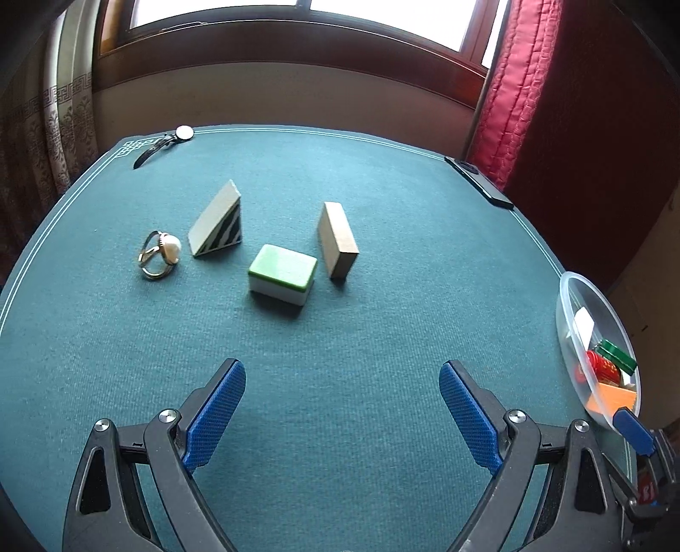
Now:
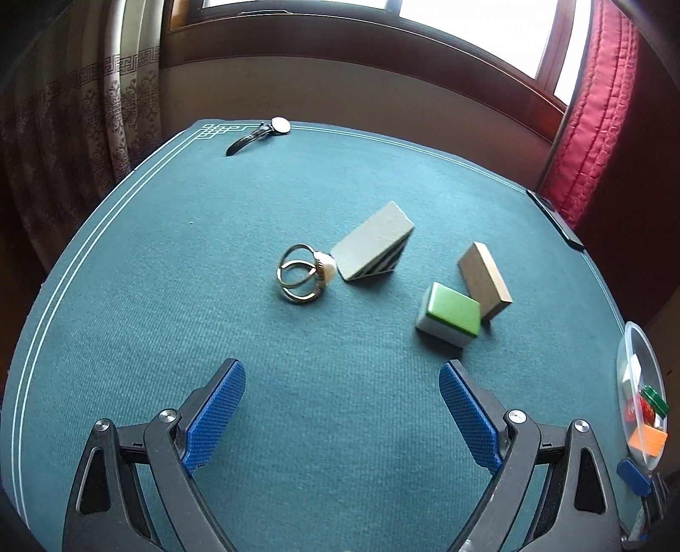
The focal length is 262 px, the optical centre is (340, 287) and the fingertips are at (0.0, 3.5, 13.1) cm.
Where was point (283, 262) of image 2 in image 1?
[144, 248]
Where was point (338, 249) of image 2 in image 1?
[192, 231]
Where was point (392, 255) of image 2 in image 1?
[229, 227]
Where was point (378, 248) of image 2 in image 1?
[215, 222]
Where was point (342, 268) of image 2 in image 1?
[193, 247]
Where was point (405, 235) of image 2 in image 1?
[233, 206]
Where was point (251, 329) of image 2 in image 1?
[119, 304]
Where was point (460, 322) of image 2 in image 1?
[287, 279]
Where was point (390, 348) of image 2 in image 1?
[221, 310]
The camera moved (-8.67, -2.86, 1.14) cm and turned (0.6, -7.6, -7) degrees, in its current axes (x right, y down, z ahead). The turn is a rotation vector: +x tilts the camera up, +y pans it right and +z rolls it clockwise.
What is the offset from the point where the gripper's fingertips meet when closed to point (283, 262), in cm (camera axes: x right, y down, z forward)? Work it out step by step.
Same point in image 1: (144, 248)
Lens distortion: too large to triangulate
Depth ≈ 16.7 cm
Right of the camera = (x - centre x) * depth / focal length = (283 - 340) * 16.7 / 262 = -3.6 cm
Down from the camera = (y - centre y) * depth / focal length = (262 - 287) * 16.7 / 262 = -1.6 cm
From the fingertips = (right, down, depth) - fingertips = (-3.6, -1.6, 16.7) - (0.0, 3.5, 13.1) = (-3.6, -5.1, 3.6) cm
Would the fingertips close on that exact spot? no
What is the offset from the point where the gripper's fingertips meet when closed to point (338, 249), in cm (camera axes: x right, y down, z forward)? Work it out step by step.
Same point in image 1: (192, 231)
Lens distortion: too large to triangulate
Depth ≈ 18.8 cm
Right of the camera = (x - centre x) * depth / focal length = (338 - 340) * 18.8 / 262 = -0.1 cm
Down from the camera = (y - centre y) * depth / focal length = (249 - 287) * 18.8 / 262 = -2.7 cm
From the fingertips = (right, down, depth) - fingertips = (-0.1, -2.7, 18.8) - (0.0, 3.5, 13.1) = (-0.1, -6.2, 5.7) cm
Would the fingertips close on that exact spot? no
